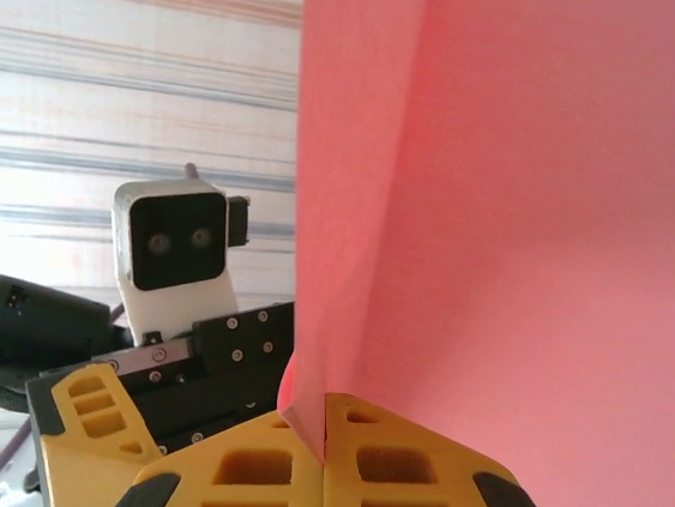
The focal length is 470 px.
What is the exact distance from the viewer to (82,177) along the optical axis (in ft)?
1.966

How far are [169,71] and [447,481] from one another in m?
0.620

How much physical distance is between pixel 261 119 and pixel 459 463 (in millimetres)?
612

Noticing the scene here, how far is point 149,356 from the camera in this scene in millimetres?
193

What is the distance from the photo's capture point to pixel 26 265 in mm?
622

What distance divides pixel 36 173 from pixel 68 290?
16.7 cm

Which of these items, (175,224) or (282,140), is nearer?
(175,224)

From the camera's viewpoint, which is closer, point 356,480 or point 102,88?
point 356,480

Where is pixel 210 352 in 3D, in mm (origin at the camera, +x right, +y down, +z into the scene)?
(-55, 43, 201)

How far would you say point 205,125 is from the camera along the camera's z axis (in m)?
0.614

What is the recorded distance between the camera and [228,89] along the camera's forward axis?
0.604m

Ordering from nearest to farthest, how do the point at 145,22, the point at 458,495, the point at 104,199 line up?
the point at 458,495 < the point at 145,22 < the point at 104,199

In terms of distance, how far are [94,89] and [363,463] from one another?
62.4cm

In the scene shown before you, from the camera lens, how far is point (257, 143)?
63.9cm

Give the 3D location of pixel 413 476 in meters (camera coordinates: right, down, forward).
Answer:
(0.011, 0.034, 0.073)

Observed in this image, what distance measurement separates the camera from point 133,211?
181mm

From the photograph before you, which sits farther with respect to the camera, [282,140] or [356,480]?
[282,140]

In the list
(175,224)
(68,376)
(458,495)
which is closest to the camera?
(458,495)

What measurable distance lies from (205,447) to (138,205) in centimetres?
13.4

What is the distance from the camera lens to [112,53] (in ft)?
1.824

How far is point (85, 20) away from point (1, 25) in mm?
90

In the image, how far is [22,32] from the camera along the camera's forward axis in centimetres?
52.5

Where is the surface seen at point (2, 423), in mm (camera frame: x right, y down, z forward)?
(-532, 271, 734)
